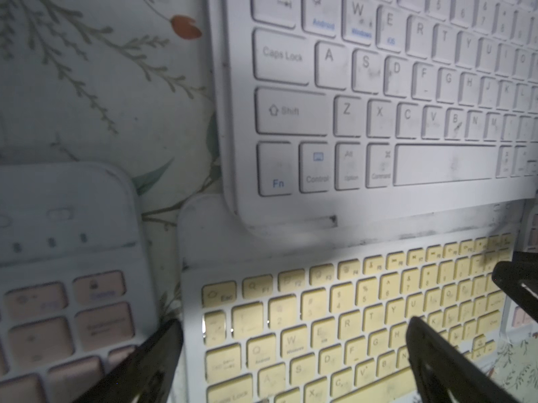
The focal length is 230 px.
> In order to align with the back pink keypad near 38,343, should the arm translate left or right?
left
